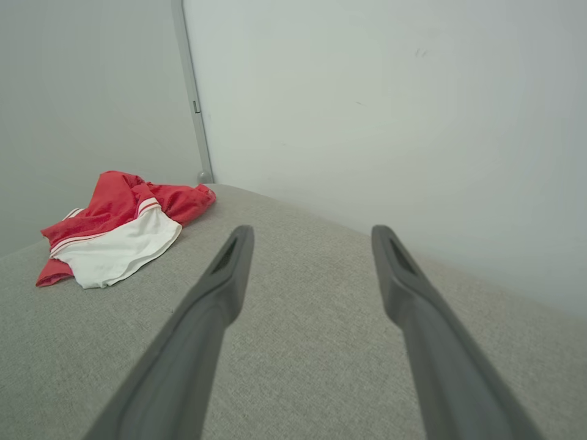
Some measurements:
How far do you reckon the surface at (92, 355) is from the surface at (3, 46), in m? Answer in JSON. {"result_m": 0.672}
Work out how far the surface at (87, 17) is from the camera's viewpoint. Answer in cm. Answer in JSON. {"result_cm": 65.5}
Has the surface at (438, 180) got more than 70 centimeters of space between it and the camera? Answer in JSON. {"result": false}
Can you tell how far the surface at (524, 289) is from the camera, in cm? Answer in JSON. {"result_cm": 48.9}
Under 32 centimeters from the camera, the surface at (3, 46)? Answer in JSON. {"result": false}
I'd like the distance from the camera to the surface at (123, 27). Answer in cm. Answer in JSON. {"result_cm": 71.2}
